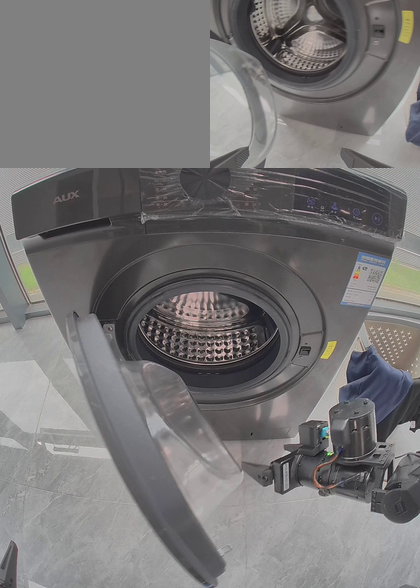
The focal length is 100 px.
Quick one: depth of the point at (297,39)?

51.4 centimetres

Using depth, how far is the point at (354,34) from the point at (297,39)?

41.1 centimetres

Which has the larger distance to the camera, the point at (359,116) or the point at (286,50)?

The point at (286,50)

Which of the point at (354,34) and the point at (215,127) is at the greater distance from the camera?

The point at (215,127)

